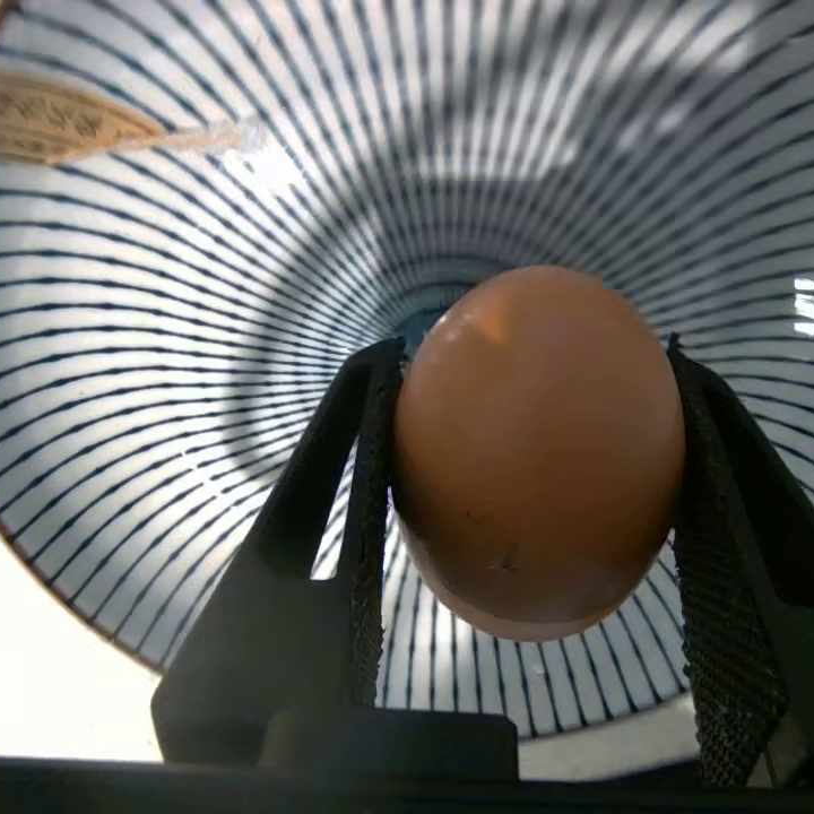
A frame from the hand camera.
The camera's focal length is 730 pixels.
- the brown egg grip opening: 42 mm
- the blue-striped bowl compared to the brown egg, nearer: the brown egg
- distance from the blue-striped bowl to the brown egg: 79 mm
